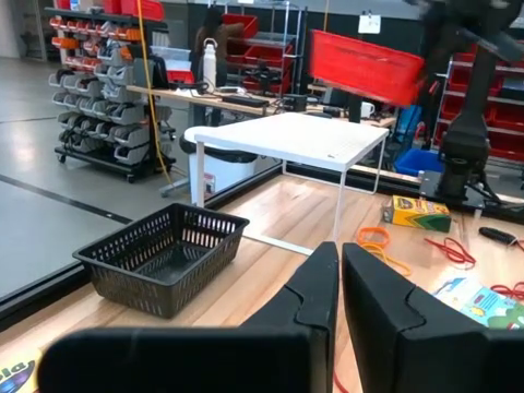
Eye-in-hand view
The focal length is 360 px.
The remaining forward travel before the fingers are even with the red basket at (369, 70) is 15.7in.
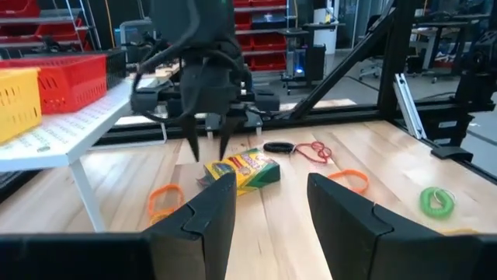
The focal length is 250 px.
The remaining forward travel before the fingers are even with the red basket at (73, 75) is 8.1in.
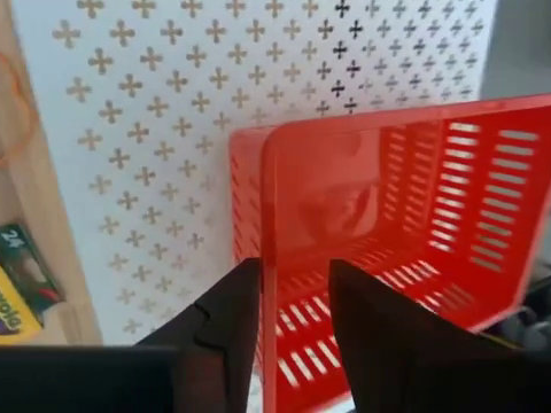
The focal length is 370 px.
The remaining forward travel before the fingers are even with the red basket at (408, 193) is 4.1in.
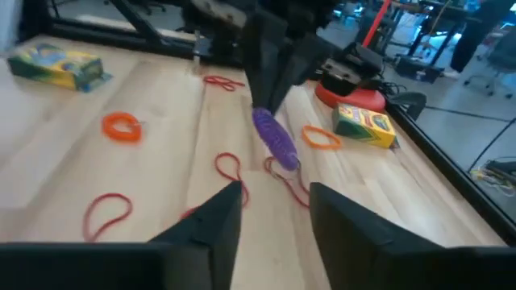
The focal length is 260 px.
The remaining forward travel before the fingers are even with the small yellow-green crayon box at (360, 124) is 12.6in.
